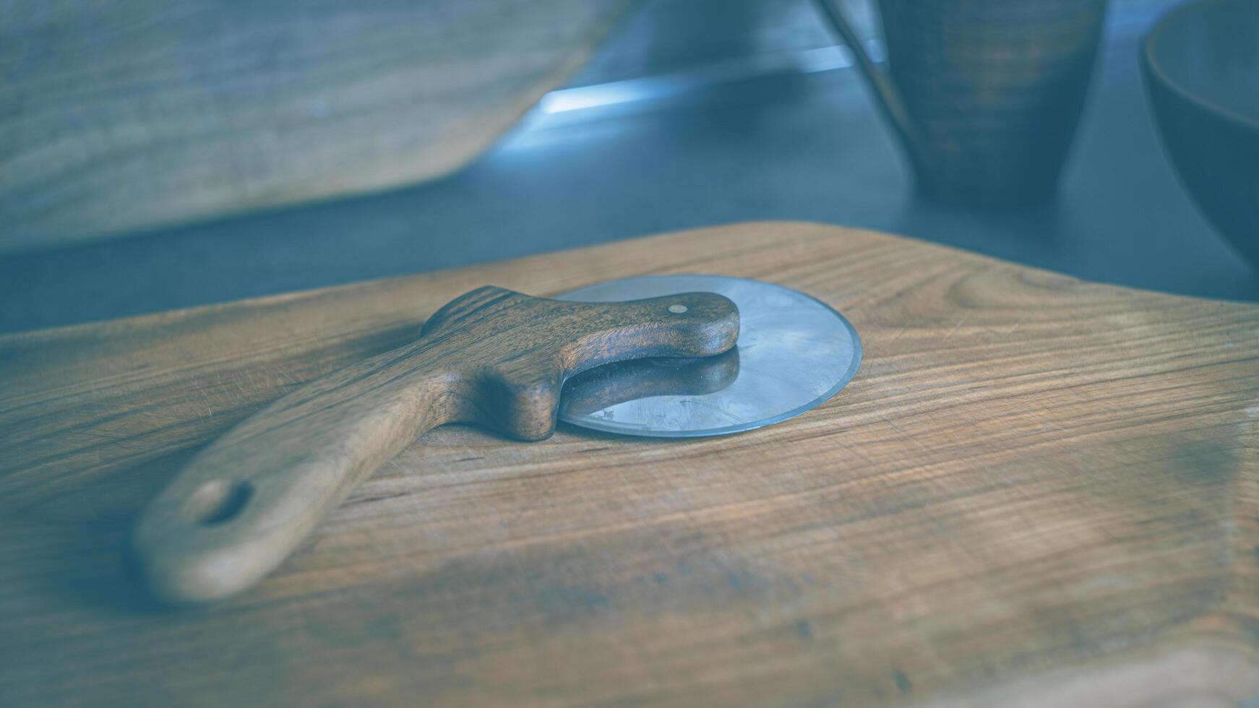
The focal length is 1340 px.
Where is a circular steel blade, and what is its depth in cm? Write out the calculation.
Location: (722, 383)
Endpoints: (563, 394), (860, 341)
Size in pixels = √((860 − 563)² + (394 − 341)²) = 302 px
Real size ≈ 9.0 cm
Distance = focal length × real size ÷ size in pixels = 1340 × 9.0 ÷ 302 = 39.9 cm
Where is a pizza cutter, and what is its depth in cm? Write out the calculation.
Location: (501, 391)
Endpoints: (139, 522), (834, 311)
Size in pixels = √((834 − 139)² + (522 − 311)²) = 726 px
Real size ≈ 20.7 cm
Distance = focal length × real size ÷ size in pixels = 1340 × 20.7 ÷ 726 = 38.2 cm
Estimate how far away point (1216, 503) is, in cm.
35.0
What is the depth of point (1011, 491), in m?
0.35
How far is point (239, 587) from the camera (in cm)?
32.5
